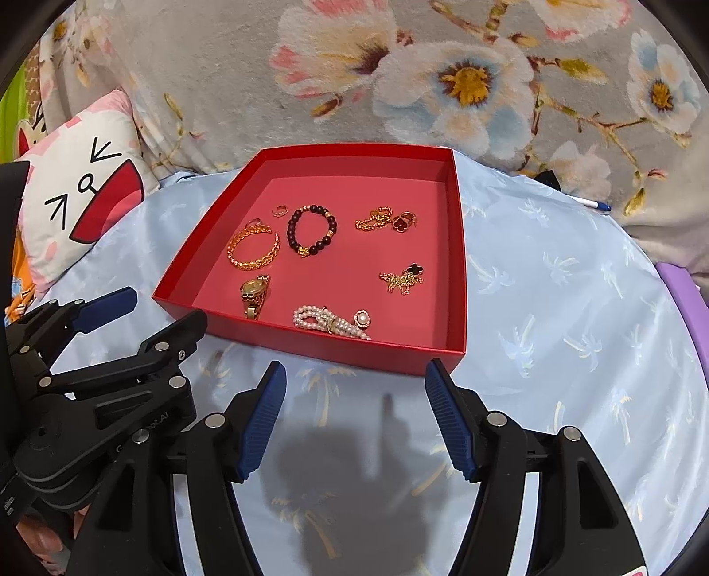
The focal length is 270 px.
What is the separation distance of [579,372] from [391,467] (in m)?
0.175

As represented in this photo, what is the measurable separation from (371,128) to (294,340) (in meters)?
0.333

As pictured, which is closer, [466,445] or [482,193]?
[466,445]

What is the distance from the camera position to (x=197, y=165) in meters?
0.441

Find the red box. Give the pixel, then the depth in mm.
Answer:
[337, 350], 170 mm

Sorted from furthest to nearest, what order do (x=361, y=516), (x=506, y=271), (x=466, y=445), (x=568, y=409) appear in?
(x=506, y=271) > (x=568, y=409) > (x=361, y=516) > (x=466, y=445)

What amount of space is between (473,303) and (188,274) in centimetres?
26.2

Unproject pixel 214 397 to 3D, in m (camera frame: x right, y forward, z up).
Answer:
(-0.107, 0.178, -0.075)

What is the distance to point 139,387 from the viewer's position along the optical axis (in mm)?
73

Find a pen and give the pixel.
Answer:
(596, 204)

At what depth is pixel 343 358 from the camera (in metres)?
0.181

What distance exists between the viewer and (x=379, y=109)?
317mm

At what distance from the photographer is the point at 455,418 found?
0.259ft

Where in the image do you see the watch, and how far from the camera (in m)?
(255,292), 0.214 m

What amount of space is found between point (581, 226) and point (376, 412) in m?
0.318

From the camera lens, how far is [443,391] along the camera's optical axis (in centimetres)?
9.3

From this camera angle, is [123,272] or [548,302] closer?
[548,302]

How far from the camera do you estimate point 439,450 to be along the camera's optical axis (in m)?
0.150

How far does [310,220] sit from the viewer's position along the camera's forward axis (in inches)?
11.19

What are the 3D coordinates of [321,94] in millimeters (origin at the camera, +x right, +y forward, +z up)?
(-48, 305, 285)
